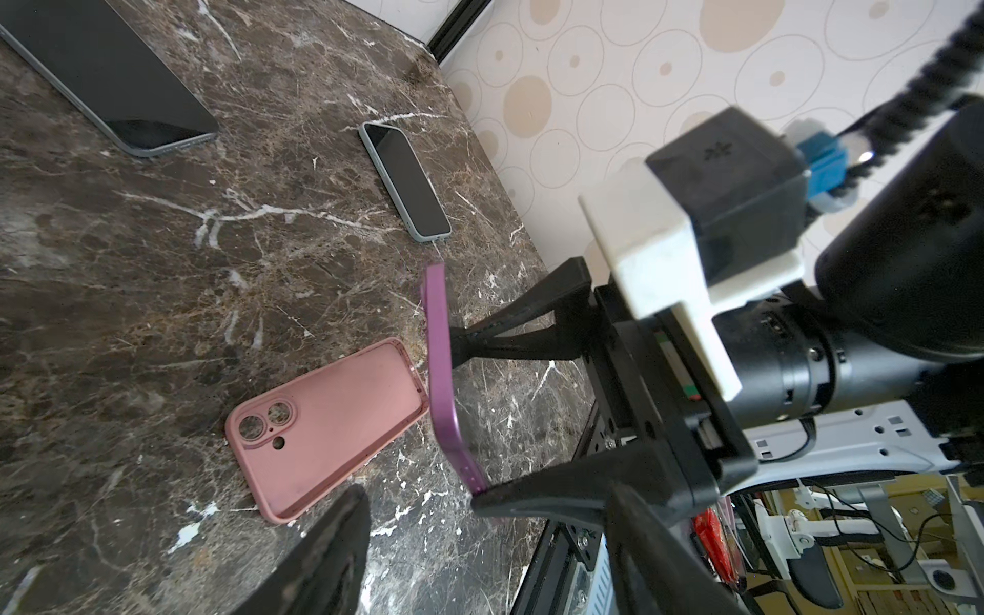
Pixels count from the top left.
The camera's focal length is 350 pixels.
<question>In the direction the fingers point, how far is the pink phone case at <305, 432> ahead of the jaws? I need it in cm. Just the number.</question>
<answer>11.9</answer>
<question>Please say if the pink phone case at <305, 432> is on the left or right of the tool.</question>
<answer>left</answer>
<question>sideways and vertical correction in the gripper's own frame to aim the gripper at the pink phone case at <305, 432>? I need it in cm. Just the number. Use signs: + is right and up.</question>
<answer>[-12.5, -9.3]</answer>
